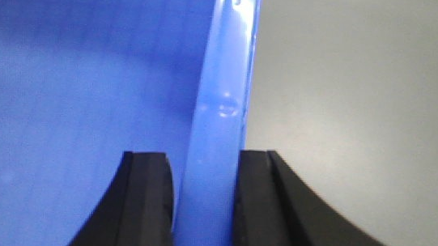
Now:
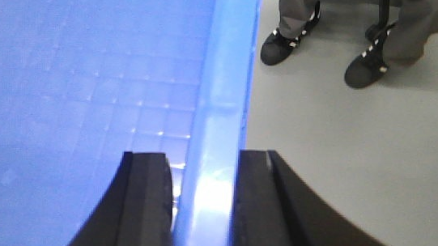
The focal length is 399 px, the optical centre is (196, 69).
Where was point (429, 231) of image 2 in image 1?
[430, 233]
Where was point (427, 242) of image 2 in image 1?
[428, 243]
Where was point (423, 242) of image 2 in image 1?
[424, 243]
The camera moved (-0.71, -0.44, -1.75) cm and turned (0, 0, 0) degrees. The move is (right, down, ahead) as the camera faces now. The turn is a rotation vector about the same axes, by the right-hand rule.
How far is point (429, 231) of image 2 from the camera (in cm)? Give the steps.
Same point in image 1: (430, 233)
Lens distortion: small
Without the rotation = (430, 233) rotated by (0, 0, 0) degrees = (430, 233)
Disparity in y = 233 − 231 = 2 px, too small to triangulate
Depth ≈ 107.0 cm
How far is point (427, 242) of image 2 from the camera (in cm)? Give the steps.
Same point in image 1: (428, 243)
Lens distortion: small
Without the rotation = (428, 243) rotated by (0, 0, 0) degrees = (428, 243)
Disparity in x = 428 − 427 = 1 px, too small to triangulate
Depth ≈ 106.0 cm
